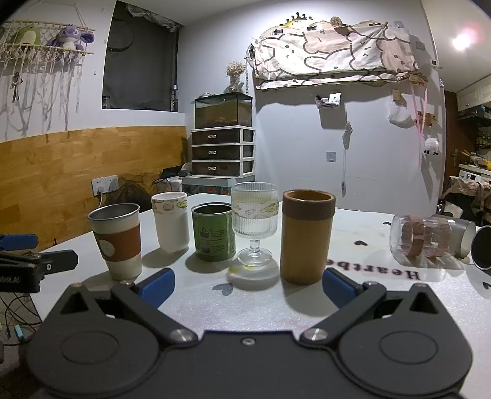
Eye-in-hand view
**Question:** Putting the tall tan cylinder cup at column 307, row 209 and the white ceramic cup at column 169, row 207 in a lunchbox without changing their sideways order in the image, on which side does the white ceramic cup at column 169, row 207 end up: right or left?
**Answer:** Left

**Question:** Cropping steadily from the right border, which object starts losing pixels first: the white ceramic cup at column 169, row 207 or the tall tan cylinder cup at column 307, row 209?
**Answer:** The tall tan cylinder cup

